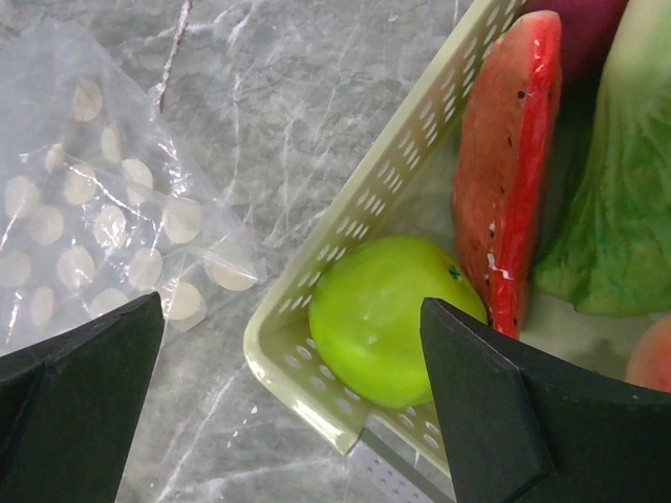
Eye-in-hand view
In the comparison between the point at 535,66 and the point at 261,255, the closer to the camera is the point at 535,66.
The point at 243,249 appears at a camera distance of 28.5 centimeters.
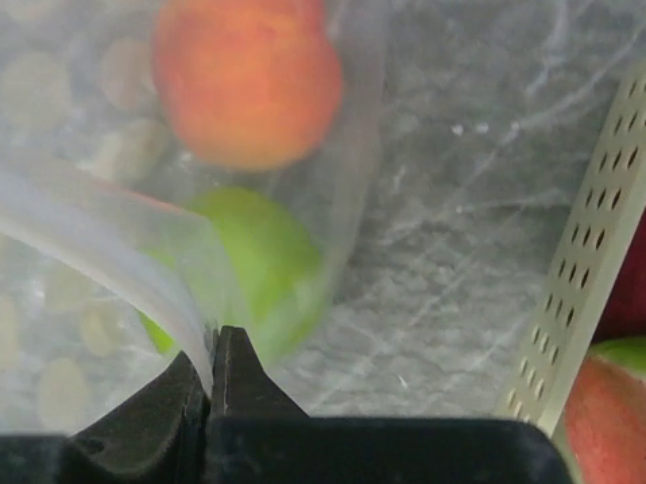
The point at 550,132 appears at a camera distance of 27.2 centimeters.
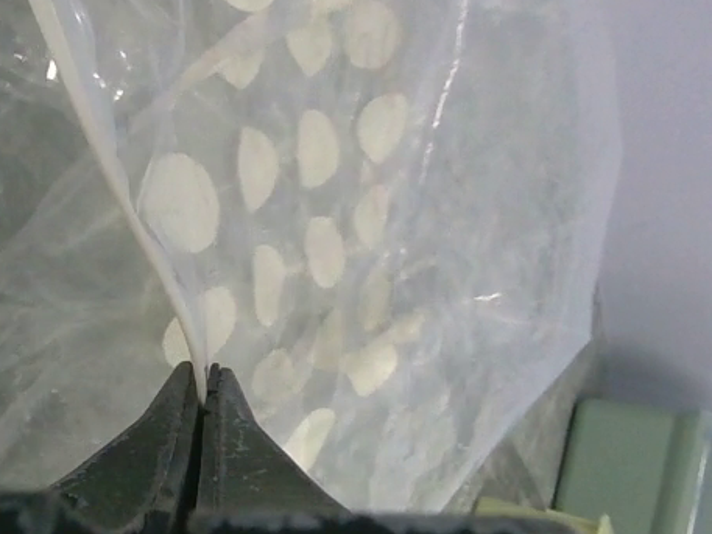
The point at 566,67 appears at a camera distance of 53.0 centimeters.
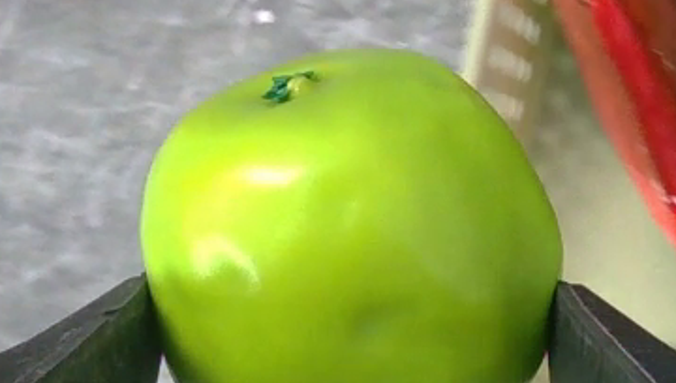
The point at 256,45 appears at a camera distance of 37.7 centimeters.
